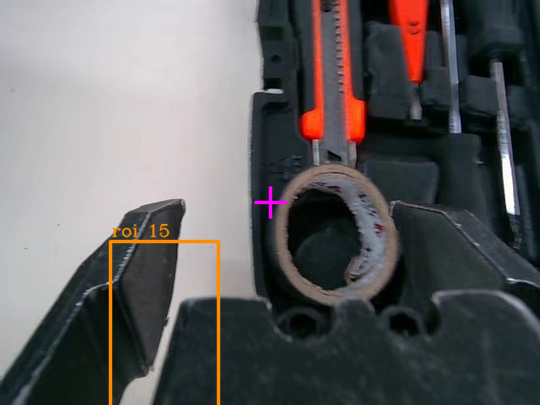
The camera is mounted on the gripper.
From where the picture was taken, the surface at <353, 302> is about 5.6 cm away.
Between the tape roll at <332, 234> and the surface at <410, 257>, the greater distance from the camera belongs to the tape roll at <332, 234>.
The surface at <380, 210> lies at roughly 12.4 cm from the camera.
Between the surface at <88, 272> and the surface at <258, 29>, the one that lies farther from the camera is the surface at <258, 29>.
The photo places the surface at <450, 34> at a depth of 16.2 cm.
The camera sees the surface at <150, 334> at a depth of 7.0 cm.
